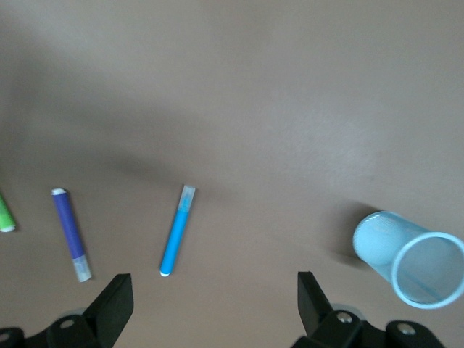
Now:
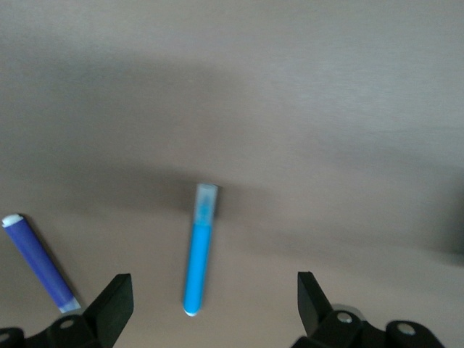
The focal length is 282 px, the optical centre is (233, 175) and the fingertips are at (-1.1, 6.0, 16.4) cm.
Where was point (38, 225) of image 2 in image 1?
[73, 198]
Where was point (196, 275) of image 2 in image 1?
[173, 244]
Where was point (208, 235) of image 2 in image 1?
[185, 219]
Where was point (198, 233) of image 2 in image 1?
[179, 216]
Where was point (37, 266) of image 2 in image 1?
[66, 226]
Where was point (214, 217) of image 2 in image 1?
[191, 206]
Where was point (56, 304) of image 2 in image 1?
[70, 257]
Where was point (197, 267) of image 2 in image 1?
[175, 238]
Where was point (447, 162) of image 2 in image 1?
[337, 191]
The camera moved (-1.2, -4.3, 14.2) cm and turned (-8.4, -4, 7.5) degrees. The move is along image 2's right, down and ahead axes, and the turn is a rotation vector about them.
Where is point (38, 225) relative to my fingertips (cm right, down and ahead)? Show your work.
In image 1: (73, 198)
Lens distortion: small
Without the rotation = (73, 198) rotated by (8.4, 4, -7.5) degrees = (100, 175)
Parallax in x = 100 - 38 = 62 px
Pixels from centre = 100 - 233 = -133 px
Depth = (focal length * move right - pixels from centre * move ahead) / parallax = (282 * (-1.2) - (-133) * 14.2) / 62 = (-338.4 - (-1888.6)) / 62 = 1550.2 / 62 = 25.0 cm
Right of the camera: about -17.6 cm
Down from the camera: about 4.6 cm
Offset = (right, down, depth) - fingertips = (-17.6, 4.6, 25.0) - (-1.1, 6.0, 16.4) = (-16.5, -1.4, 8.6) cm
Between the fingers? no
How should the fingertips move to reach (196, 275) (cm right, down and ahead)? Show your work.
In image 1: (173, 244)
Lens distortion: small
Without the rotation = (173, 244) rotated by (8.4, 4, -7.5) degrees = (201, 207)
Parallax in y = 207 - 275 = -68 px
Pixels from centre = 207 - 175 = 32 px
Depth = (focal length * move down - pixels from centre * move ahead) / parallax = (282 * (-4.3) - 32 * 14.2) / (-68) = (-1212.6 - 454.4) / (-68) = -1667 / (-68) = 24.5 cm
Right of the camera = (x - centre x) * depth / focal length = (196 - 233) * 24.5 / 282 = -3.2 cm
Down from the camera = (y - centre y) * depth / focal length = (275 - 175) * 24.5 / 282 = 8.7 cm
Offset = (right, down, depth) - fingertips = (-3.2, 8.7, 24.5) - (-1.1, 6.0, 16.4) = (-2.1, 2.7, 8.1) cm
Between the fingers? no
